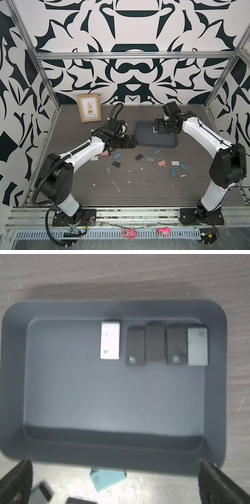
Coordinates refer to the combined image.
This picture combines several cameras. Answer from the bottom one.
Is the white eraser @ <109, 340> on the left or right of the gripper as seen in the photo?
Left

how far from the box @ <107, 398> are the gripper tips right now
Round it. Say it as you would aloud.
Six inches

How far forward is the white eraser @ <109, 340>, measured from the fingertips along where the gripper points? Round it. Say it as you would aloud.
Six inches

